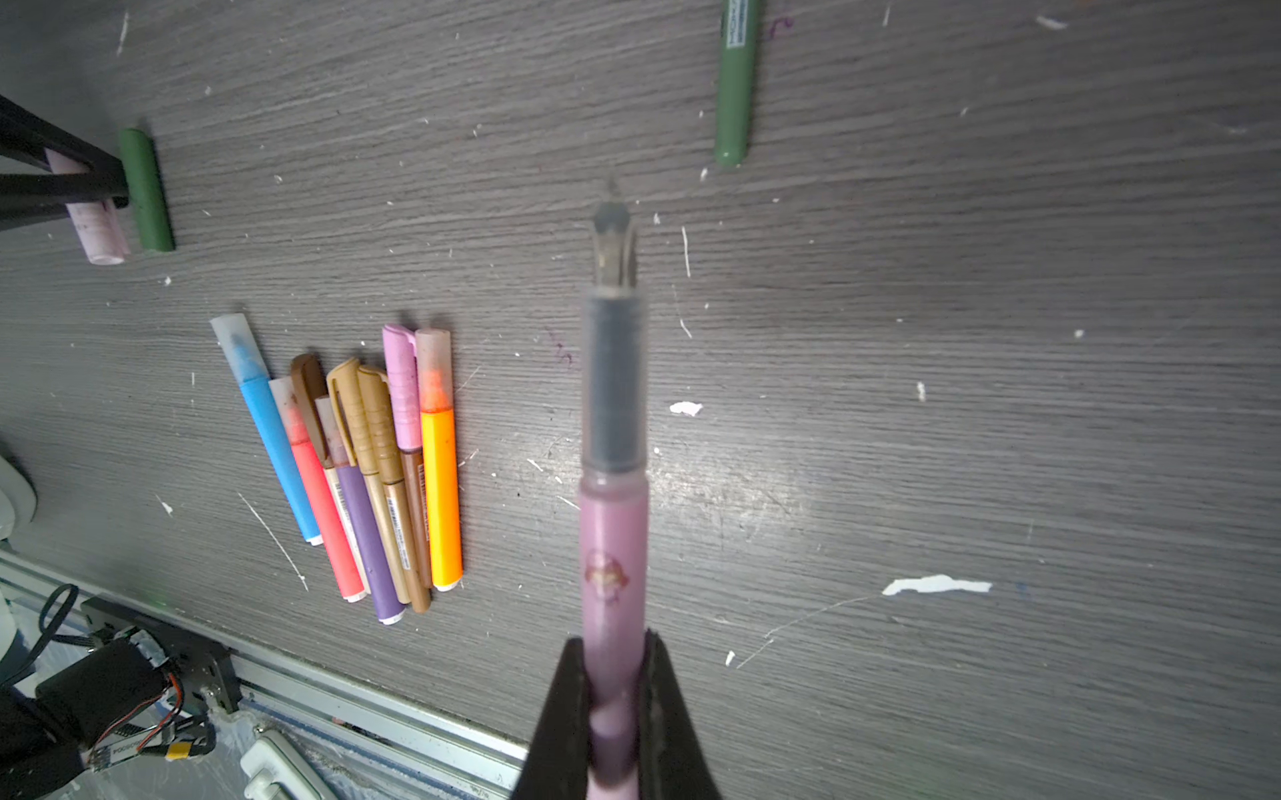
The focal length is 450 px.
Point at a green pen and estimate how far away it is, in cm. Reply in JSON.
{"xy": [731, 57], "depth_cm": 13.6}
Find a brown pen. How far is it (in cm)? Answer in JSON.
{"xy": [375, 395], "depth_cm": 22.5}
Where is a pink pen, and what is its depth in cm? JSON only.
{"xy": [611, 487], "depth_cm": 7.1}
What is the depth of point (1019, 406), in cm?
14.5
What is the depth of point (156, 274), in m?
0.274
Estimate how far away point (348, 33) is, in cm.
18.8
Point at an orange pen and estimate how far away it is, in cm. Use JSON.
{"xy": [434, 340], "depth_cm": 20.4}
